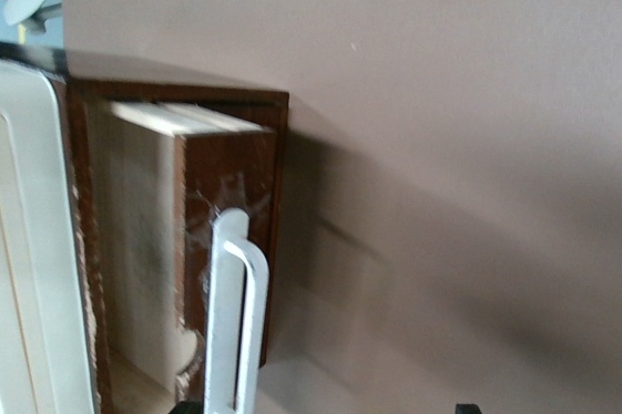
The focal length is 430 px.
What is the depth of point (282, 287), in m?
0.52
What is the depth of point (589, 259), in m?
0.32
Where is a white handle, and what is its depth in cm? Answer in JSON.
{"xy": [234, 252], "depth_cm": 30.5}
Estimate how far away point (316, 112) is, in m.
0.42
